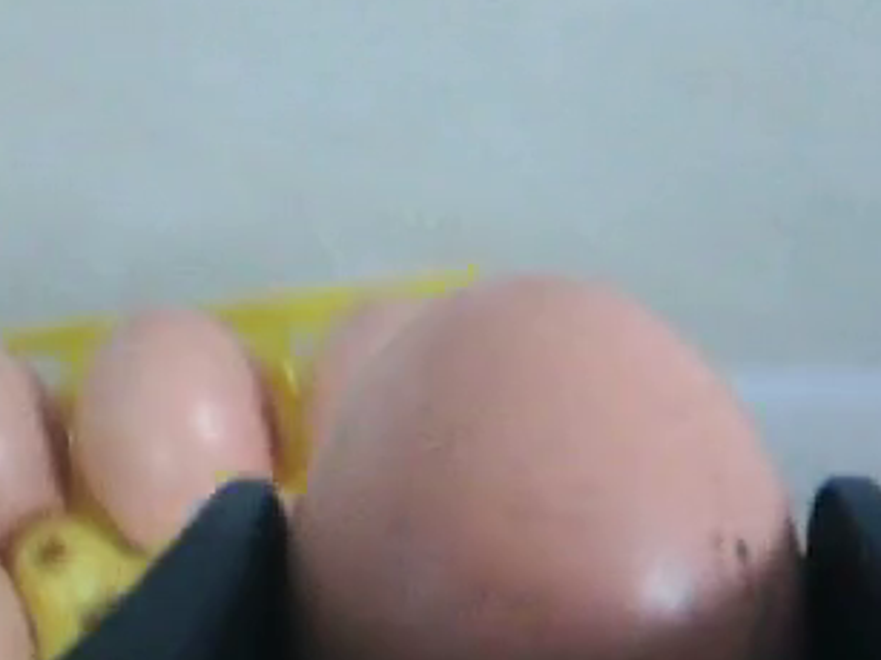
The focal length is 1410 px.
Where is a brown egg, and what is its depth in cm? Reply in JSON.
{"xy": [549, 563], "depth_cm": 9.7}
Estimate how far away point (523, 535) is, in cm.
9.8
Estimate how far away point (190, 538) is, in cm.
10.5
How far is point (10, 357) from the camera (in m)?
0.312
